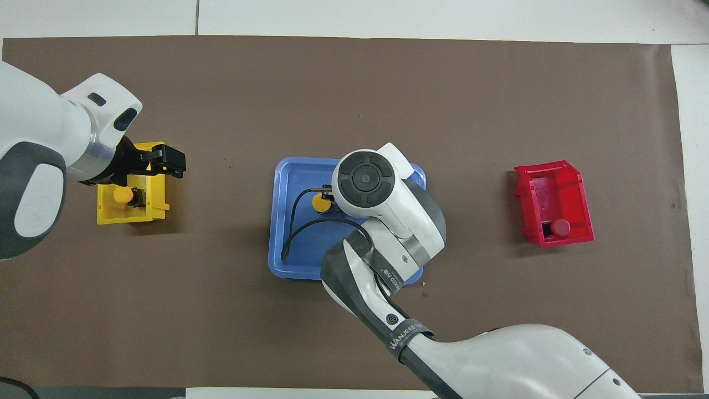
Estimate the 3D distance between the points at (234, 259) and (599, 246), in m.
0.812
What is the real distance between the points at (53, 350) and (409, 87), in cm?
97.3
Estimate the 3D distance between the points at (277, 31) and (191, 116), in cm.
28.4
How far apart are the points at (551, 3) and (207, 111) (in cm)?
86.2
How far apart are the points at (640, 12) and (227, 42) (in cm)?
98.8
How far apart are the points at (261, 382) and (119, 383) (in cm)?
29.9
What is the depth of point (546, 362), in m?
0.344
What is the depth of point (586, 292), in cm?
83.8
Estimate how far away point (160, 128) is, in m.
0.876
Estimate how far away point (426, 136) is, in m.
0.877
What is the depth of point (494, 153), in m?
0.873
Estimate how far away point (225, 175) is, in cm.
86.6
